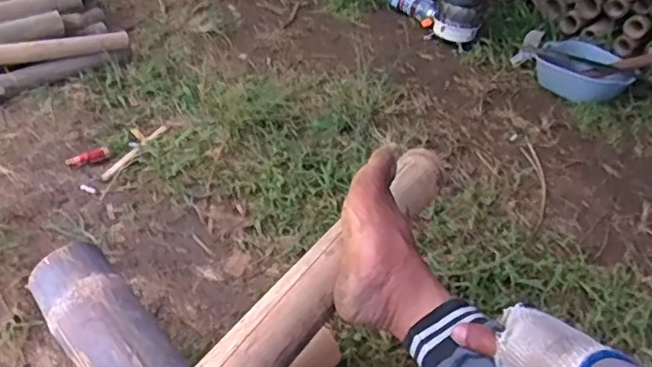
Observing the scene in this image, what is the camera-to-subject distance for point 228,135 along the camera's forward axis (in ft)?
4.278

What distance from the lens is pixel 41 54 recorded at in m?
1.420

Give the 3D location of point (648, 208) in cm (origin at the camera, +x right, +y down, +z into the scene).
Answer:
(63.2, 4.8, 123.5)

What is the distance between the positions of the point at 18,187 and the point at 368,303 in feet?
2.483

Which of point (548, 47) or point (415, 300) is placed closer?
point (415, 300)

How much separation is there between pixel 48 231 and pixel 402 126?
75.1cm

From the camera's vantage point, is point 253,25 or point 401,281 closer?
point 401,281

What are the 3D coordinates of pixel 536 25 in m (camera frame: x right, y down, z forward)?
(0.602, -0.454, 1.764)

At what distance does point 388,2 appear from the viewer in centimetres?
192.2

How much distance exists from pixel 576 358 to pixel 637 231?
0.730 meters

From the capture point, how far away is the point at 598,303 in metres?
1.071

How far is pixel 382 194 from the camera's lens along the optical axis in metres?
0.735

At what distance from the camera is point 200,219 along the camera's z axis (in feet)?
3.680

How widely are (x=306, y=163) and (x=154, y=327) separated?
0.603 m

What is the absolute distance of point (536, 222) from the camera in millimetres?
1174

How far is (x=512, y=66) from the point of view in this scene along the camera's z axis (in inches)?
64.85

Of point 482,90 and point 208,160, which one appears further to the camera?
point 482,90

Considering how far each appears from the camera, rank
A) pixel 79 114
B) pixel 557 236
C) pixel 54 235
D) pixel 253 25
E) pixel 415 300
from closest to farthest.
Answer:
pixel 415 300 < pixel 54 235 < pixel 557 236 < pixel 79 114 < pixel 253 25

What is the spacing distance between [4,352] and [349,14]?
139.0 centimetres

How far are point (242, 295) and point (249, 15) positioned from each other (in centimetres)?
109.6

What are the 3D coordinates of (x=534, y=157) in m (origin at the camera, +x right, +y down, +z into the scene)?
(0.442, -0.056, 1.325)

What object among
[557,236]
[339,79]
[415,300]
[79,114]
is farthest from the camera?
[339,79]

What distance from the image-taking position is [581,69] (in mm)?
1550
